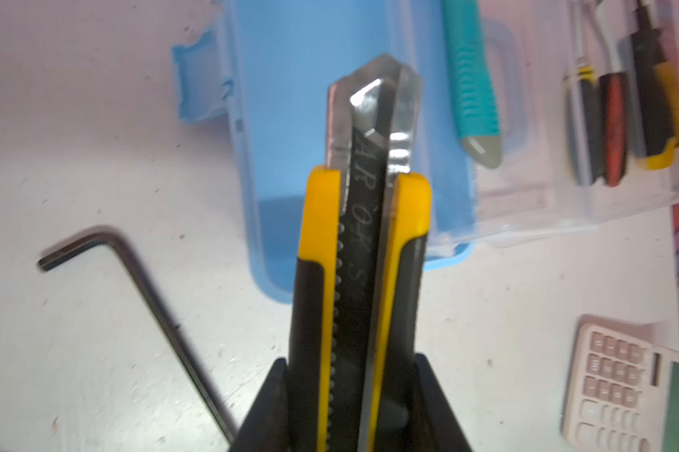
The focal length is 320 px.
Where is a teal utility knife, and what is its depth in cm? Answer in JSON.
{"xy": [466, 49], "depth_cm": 20.7}
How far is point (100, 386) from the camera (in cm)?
20.6
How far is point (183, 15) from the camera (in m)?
0.234
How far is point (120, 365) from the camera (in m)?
0.209
